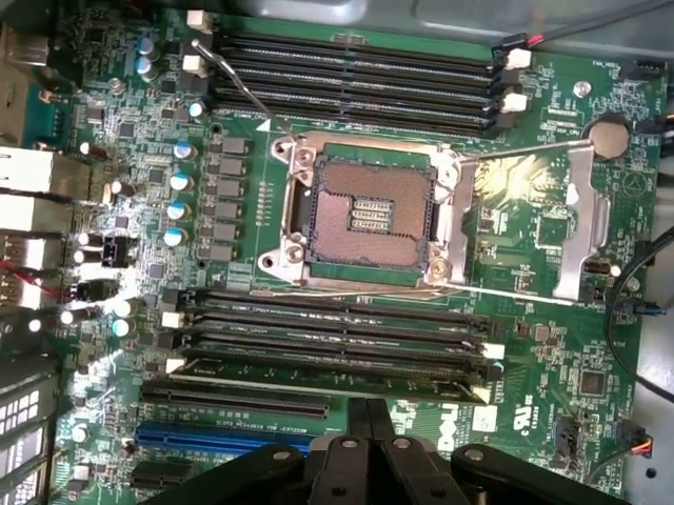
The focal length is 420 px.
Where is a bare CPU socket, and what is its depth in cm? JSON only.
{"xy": [363, 217], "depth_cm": 20.7}
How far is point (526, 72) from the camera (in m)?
0.21
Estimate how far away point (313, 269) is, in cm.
20.5
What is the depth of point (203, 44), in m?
0.19
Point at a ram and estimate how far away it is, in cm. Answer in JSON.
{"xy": [326, 376], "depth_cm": 19.1}
